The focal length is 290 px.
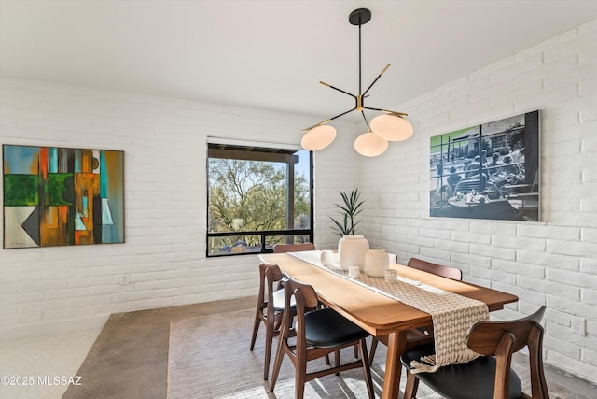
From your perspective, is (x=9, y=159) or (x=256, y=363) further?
(x=9, y=159)

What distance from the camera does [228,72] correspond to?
8.86 ft

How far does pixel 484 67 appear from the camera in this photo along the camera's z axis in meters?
2.57

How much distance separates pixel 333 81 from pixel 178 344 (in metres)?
2.82

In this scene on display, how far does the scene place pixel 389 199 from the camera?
147 inches

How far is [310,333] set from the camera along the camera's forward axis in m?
1.71

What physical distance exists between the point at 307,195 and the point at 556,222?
2.68m

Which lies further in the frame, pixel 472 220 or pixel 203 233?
pixel 203 233

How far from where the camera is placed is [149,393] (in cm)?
187

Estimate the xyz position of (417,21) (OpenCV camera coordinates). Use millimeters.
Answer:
(799, -1191, 1936)

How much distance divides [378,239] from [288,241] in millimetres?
1230

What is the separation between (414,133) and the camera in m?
3.37

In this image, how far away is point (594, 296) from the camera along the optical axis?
193 cm

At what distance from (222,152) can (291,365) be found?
254 centimetres

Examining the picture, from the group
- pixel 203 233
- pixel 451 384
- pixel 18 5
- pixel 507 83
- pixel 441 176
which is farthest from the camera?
pixel 203 233

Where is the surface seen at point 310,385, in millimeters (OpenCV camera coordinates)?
(79, 1253, 1944)

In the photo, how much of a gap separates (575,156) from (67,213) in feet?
14.5

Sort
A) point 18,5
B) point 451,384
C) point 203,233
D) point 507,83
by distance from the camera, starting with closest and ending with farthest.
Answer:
1. point 451,384
2. point 18,5
3. point 507,83
4. point 203,233

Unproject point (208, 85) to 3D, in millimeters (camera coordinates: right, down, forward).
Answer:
(-936, -1183, 2994)

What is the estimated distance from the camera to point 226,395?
1.84m

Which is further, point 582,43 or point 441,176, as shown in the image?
point 441,176

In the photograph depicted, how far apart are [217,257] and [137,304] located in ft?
3.20

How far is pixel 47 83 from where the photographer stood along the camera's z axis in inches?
113
